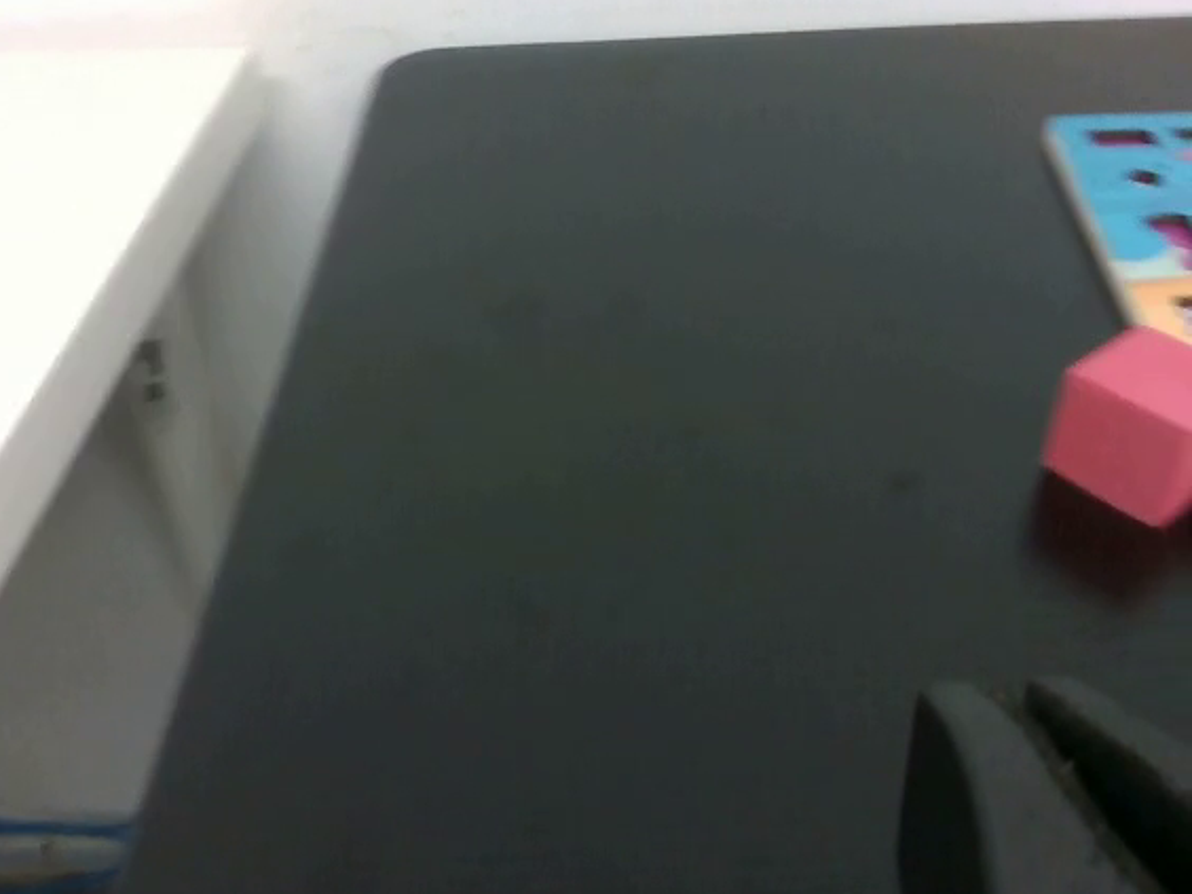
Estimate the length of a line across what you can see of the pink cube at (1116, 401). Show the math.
True size ~ 4.8 cm
Edges: (1116, 337), (1116, 508)
Apparent size = 508 - 337 = 171 px
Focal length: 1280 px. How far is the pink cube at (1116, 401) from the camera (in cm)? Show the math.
Depth = focal length * true size / apparent size = 1280 * 4.8 / 171 = 35.9 cm
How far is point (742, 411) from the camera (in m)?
0.41
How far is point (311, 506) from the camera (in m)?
0.39
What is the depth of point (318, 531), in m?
0.38
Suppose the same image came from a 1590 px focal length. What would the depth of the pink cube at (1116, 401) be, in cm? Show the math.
Depth = focal length * true size / apparent size = 1590 * 4.8 / 171 = 44.6 cm
